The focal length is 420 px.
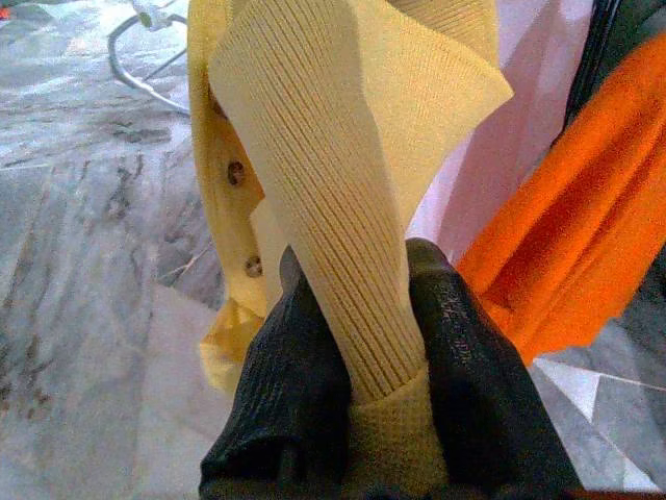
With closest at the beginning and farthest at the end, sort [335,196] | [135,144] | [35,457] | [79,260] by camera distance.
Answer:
[335,196] → [35,457] → [79,260] → [135,144]

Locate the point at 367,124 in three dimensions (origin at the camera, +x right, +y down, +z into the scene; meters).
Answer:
(0.005, -0.019, 0.068)

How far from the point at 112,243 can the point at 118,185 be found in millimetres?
195

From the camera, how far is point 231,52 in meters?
0.078

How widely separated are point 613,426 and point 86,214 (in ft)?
3.920

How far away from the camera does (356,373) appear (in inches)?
2.37

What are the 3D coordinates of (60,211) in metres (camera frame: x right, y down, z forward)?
(-0.659, -0.080, 1.017)

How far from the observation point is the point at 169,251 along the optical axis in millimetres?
960

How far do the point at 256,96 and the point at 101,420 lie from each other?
0.834m

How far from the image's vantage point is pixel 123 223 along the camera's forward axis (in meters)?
1.006

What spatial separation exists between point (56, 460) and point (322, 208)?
850 millimetres

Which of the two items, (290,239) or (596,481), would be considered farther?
(596,481)

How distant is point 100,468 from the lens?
68.6cm

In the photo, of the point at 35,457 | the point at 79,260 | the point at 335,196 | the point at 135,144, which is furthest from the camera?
the point at 135,144

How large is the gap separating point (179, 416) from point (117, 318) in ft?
0.826

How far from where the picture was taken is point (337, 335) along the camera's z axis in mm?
61

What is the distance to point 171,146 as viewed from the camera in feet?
3.923

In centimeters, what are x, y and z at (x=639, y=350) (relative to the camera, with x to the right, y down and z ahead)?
(61.7, 21.2, 85.4)

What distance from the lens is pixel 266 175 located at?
69 mm

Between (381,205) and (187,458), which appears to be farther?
(187,458)

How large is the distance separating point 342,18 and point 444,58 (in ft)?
0.139

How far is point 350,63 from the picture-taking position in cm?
7.2

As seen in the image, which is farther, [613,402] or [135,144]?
[135,144]
